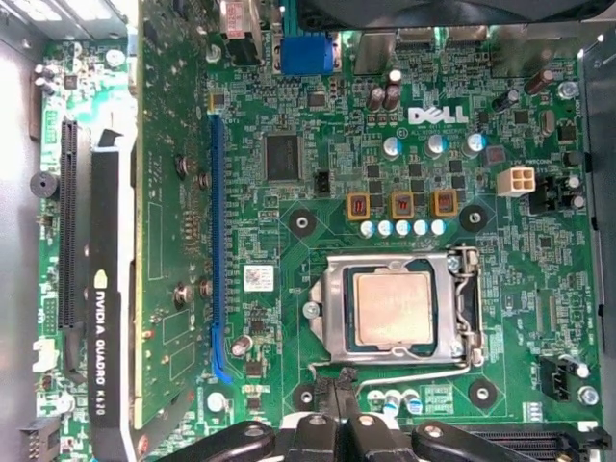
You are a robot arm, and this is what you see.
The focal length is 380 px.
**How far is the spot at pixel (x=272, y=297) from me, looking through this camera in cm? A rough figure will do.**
Somewhere near 17 cm.

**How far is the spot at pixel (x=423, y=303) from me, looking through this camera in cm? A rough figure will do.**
Somewhere near 16 cm.

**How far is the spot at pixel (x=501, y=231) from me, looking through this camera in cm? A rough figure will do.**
Somewhere near 17 cm.

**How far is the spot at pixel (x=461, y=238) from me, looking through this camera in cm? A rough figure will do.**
Somewhere near 17 cm.

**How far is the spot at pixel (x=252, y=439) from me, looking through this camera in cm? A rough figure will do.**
Somewhere near 9 cm.

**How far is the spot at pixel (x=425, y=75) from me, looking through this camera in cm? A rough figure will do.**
Somewhere near 17 cm.

